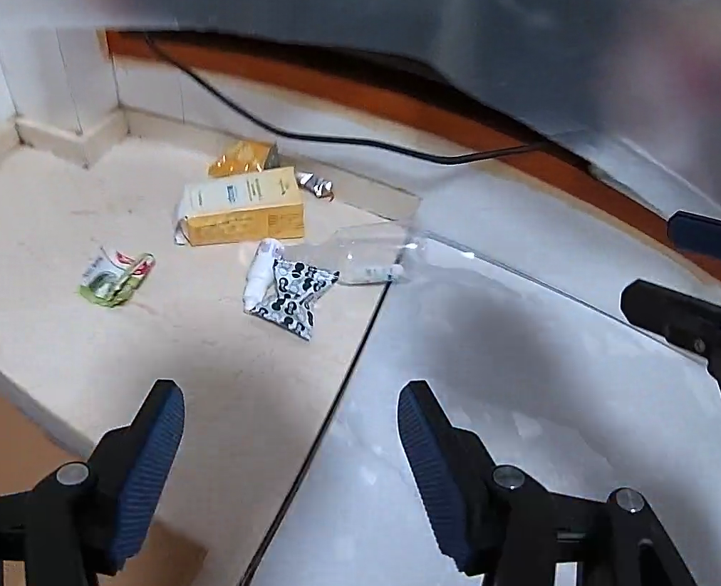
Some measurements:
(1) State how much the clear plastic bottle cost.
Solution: The photo doesn't show what the bottle cost, so I can't tell.
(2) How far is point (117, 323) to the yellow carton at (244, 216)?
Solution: 6.1in
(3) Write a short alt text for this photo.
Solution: Black gripper fingers reach toward a pale surface scattered with a box, crumpled wrappers and a clear plastic bottle.
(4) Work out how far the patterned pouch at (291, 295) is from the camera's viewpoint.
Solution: 14.6in
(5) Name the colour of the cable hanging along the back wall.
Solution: The cable is black.
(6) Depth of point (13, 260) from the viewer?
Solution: 13.9in
